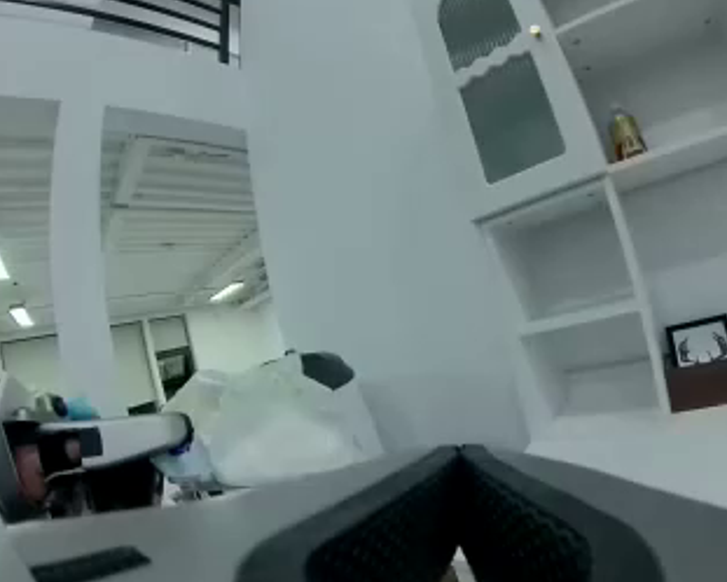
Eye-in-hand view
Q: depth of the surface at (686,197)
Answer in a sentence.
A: The surface at (686,197) lies at roughly 0.57 meters from the camera.
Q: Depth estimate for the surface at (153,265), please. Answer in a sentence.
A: The z-distance from the camera to the surface at (153,265) is 4.59 meters.
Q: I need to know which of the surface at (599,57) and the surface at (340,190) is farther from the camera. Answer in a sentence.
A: Given the surface at (599,57) and the surface at (340,190), the farther one from the lens is the surface at (340,190).
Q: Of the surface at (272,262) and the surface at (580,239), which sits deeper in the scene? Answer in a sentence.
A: Checking the surface at (272,262) against the surface at (580,239), the farther from the camera turns out to be the surface at (272,262).
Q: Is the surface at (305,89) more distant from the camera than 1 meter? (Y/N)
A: Y
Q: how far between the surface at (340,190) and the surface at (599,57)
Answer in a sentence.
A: As the crow flies, the surface at (340,190) to the surface at (599,57) is 1.04 meters.
